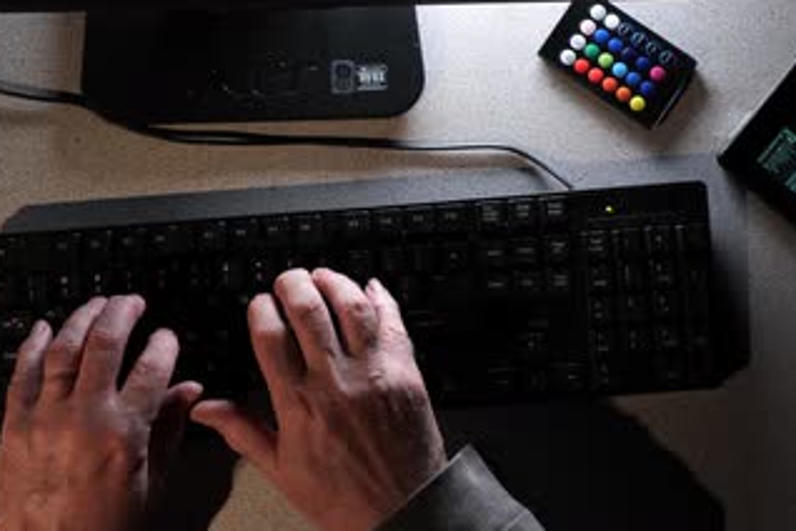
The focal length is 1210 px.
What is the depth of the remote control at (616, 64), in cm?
94.2
